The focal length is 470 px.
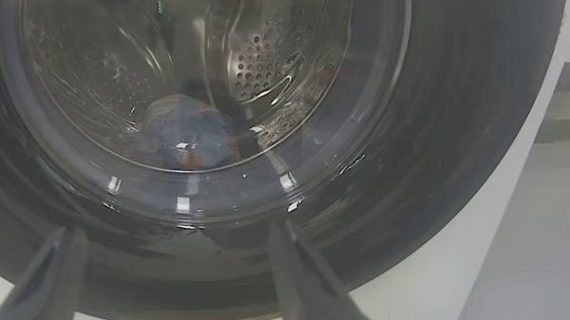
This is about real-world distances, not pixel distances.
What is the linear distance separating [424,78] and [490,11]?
5.9cm

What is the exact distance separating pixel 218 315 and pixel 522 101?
0.29m

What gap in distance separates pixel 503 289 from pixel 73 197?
72.6 cm

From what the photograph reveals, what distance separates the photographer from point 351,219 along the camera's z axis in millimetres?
393

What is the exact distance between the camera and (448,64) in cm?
35.3

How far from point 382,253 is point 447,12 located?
190 mm

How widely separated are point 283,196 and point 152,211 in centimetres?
11.2

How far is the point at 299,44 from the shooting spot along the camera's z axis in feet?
1.22

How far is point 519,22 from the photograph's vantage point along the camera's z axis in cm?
34.2

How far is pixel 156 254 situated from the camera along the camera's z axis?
370mm

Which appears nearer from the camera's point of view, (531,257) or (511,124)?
(511,124)

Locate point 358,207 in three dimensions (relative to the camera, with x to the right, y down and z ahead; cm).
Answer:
(5.7, 3.8, 39.2)

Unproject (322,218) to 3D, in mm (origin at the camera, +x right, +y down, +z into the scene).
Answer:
(29, 48, 394)

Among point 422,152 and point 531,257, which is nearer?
point 422,152

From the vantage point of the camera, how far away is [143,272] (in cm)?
36.9

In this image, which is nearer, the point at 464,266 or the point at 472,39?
the point at 472,39

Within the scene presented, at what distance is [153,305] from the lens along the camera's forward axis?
0.38 meters

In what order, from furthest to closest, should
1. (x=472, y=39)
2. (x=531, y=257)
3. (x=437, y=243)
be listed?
1. (x=531, y=257)
2. (x=437, y=243)
3. (x=472, y=39)

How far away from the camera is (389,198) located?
38.9cm

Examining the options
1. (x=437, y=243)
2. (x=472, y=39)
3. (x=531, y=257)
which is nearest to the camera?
(x=472, y=39)

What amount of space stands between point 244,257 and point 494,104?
0.22m

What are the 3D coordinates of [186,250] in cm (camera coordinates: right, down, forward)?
(-8.1, 7.5, 37.7)

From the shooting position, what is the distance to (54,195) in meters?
0.33
